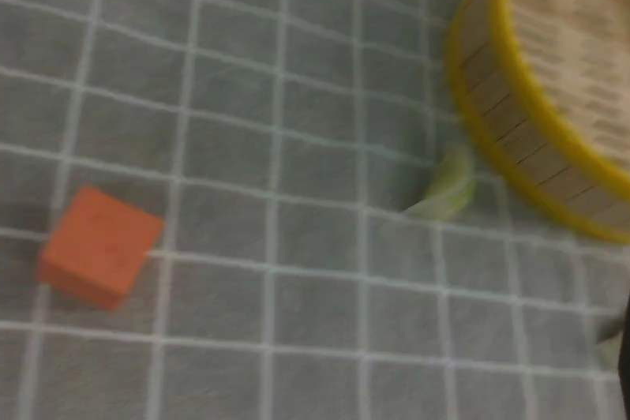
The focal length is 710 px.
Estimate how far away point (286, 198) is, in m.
0.352
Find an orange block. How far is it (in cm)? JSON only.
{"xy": [99, 245], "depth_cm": 27.6}
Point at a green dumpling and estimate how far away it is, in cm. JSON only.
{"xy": [448, 188], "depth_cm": 39.4}
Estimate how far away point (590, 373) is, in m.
0.386
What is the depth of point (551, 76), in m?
0.427
